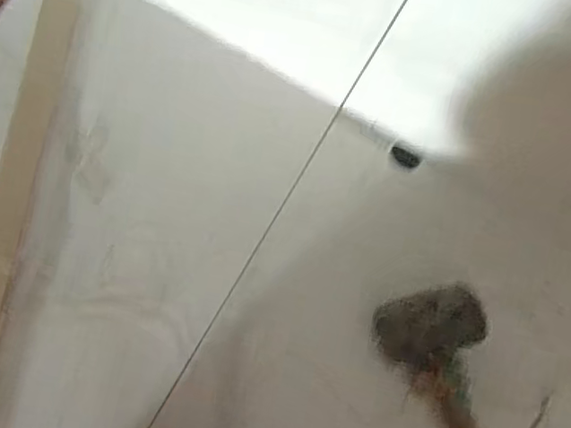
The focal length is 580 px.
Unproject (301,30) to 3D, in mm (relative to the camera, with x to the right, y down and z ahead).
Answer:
(14, -186, 595)

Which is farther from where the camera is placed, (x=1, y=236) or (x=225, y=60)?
(x=225, y=60)

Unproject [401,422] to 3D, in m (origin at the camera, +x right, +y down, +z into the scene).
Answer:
(0.110, 0.202, 0.577)

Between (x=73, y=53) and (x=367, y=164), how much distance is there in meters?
0.343

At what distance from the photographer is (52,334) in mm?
541

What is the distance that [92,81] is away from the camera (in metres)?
0.609

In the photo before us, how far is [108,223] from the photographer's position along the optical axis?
0.575m

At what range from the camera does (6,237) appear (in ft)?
1.796

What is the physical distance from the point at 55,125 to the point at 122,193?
0.104 metres

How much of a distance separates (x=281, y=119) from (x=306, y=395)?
0.290m

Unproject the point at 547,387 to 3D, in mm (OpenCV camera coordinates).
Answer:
(253, 170, 601)

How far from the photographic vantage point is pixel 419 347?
22.63 inches

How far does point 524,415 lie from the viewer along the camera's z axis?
595 millimetres

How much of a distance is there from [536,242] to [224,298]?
0.312m

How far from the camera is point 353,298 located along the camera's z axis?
60.5 cm

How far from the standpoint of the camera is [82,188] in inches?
22.78

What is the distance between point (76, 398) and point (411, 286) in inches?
13.96

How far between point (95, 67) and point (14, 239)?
20.6 cm

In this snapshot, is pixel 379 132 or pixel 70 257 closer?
pixel 70 257

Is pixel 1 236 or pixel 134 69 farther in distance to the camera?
pixel 134 69

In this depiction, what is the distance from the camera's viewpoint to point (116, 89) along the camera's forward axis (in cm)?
61.2
